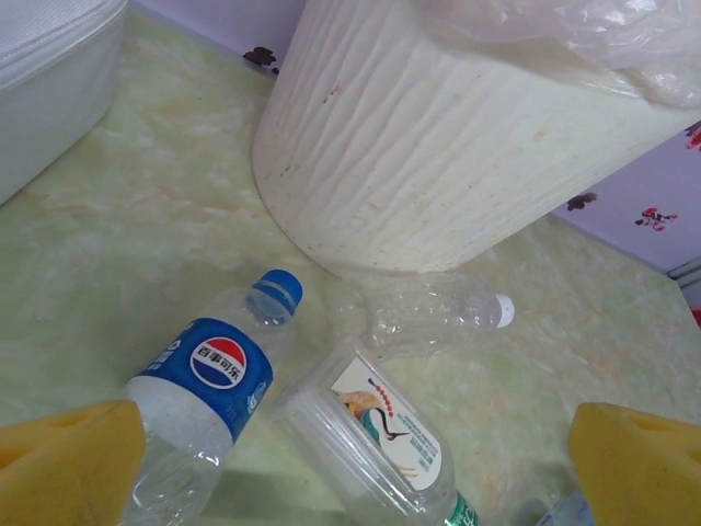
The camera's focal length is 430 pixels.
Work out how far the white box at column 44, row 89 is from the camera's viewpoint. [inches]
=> It's about 8.4 inches away.
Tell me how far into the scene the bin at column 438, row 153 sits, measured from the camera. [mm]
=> Its depth is about 231 millimeters.
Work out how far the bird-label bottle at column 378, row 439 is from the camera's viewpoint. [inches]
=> About 8.8 inches.
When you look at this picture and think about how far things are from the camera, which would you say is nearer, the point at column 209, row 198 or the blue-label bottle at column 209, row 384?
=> The blue-label bottle at column 209, row 384, by the look of it.
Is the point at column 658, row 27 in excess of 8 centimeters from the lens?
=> Yep
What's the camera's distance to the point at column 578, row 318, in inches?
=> It's 19.9 inches away.
